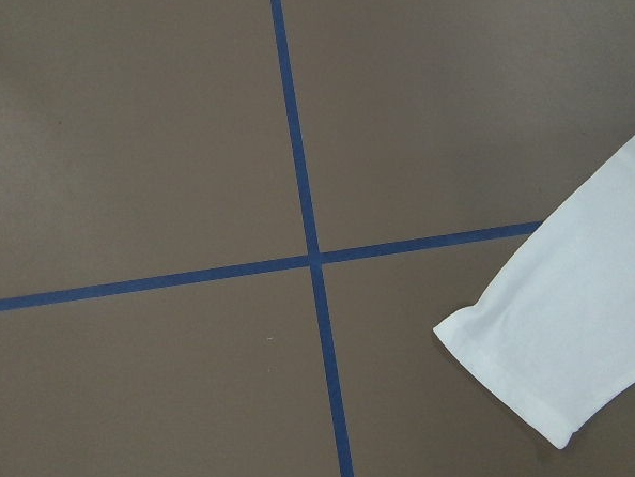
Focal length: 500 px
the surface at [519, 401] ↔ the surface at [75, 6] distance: 21.3 inches.
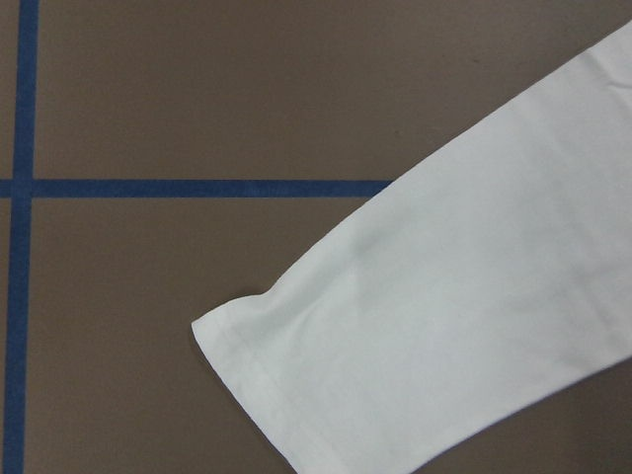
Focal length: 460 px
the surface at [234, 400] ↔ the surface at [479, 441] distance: 5.5 inches.
